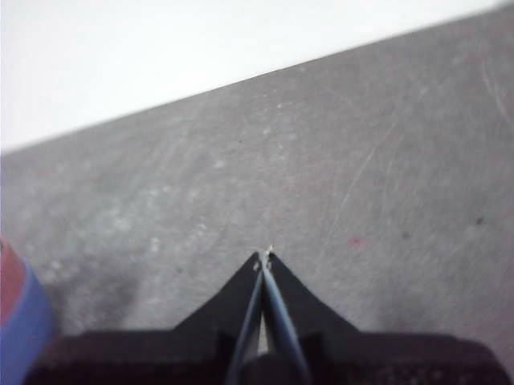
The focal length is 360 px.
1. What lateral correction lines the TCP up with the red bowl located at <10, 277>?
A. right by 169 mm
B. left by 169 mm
B
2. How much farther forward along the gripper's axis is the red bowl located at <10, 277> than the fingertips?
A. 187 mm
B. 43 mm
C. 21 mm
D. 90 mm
D
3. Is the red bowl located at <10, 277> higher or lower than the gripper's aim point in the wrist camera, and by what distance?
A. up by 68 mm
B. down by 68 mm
B
